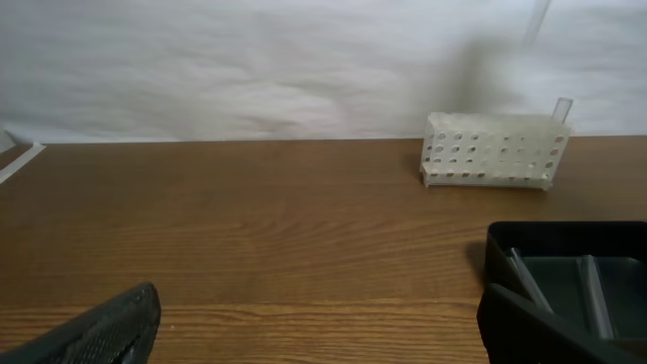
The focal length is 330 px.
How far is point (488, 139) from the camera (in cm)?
44.3
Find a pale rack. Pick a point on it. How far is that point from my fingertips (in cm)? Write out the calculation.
Where the fingertips would meet: at (317, 303), depth ≈ 9.7 cm
Pale rack: at (483, 150), depth ≈ 45.0 cm
Ahead = object depth − fingertip depth = 45.0 − 9.7 = 35.3 cm
Right of the fingertips ≈ 23.0 cm
Down from the fingertips ≈ -8.2 cm
Distance = √(ahead² + right² + down²) = √(35.3² + 23.0² + (-8.2)²) = 42.9 cm
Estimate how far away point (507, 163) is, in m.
0.46
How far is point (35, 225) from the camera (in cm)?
40.9
